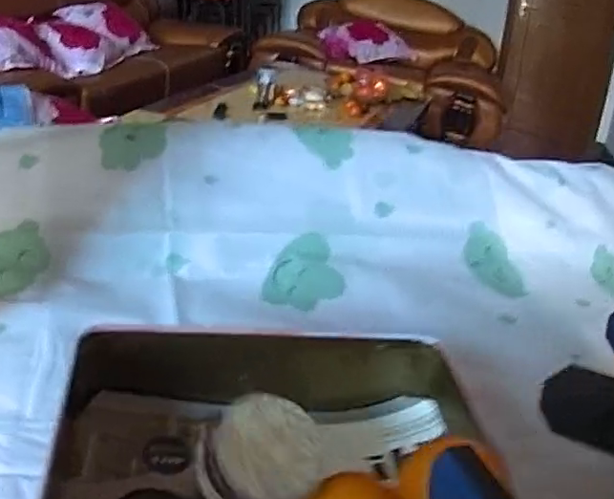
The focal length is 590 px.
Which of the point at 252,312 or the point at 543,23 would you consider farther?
the point at 543,23

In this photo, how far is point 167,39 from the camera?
3.252 meters

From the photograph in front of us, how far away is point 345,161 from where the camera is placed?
402 mm

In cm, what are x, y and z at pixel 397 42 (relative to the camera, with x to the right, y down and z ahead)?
(58.4, -125.1, 338.6)

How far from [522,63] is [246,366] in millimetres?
4307

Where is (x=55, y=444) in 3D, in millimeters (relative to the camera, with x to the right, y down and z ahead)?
(-74, 59, 157)

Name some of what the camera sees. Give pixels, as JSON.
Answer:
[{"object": "rectangular metal tin", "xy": [64, 497]}]

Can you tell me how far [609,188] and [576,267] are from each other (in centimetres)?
9.6

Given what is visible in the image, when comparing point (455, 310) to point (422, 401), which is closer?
point (422, 401)

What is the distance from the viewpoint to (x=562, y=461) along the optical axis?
0.247 m

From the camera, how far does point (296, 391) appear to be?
243mm

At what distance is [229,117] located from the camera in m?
1.768

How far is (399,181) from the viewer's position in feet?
1.346

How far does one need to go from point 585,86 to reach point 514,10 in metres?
0.760

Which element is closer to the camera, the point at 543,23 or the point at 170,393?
the point at 170,393

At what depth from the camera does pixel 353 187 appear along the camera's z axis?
0.398 meters

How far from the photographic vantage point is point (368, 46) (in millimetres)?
3335

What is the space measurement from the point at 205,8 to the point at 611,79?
9.829 ft
